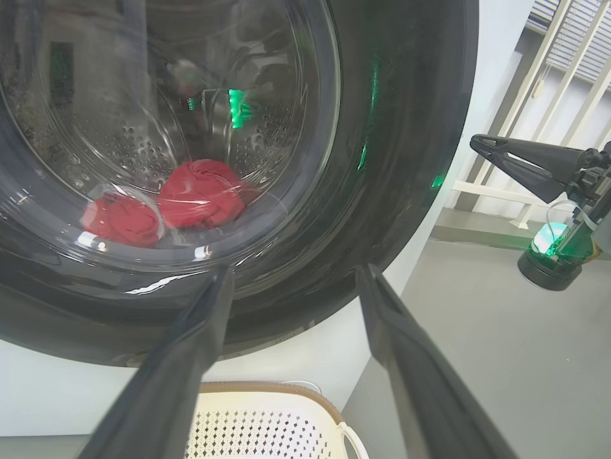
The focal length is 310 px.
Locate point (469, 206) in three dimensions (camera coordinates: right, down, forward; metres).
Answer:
(0.752, -0.102, 1.449)

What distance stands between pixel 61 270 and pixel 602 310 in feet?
5.238

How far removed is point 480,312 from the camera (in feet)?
3.133

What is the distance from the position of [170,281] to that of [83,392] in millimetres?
204

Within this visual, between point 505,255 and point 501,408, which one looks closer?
point 501,408

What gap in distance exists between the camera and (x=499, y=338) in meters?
0.860

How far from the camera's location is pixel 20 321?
25.2 cm

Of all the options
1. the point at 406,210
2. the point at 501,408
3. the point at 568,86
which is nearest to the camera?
the point at 406,210

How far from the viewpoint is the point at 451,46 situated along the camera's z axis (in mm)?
211

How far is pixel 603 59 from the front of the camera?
1144 mm

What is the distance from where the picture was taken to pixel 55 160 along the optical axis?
306 millimetres

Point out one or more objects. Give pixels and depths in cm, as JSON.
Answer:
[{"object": "glossy black washing machine door", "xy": [396, 159], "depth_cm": 25.2}, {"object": "white railing", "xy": [610, 66], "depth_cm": 113.3}]

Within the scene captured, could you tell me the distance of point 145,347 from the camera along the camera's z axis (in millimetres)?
289

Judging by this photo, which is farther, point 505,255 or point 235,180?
point 505,255

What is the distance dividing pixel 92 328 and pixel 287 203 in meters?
0.217

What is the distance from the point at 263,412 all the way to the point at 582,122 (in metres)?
1.572

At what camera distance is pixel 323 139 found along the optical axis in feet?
0.923

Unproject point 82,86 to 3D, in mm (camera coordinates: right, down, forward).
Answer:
(-209, -135, 285)
